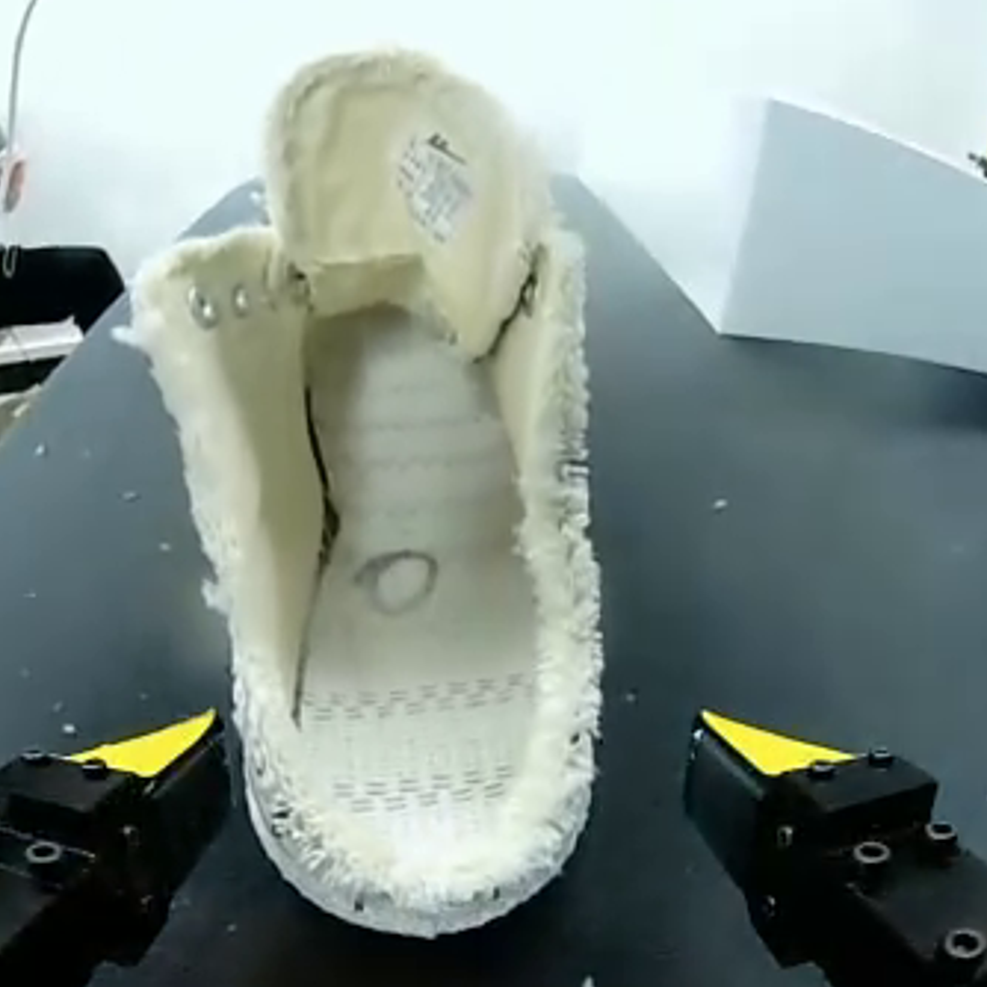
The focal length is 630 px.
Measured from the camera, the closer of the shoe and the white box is the shoe.
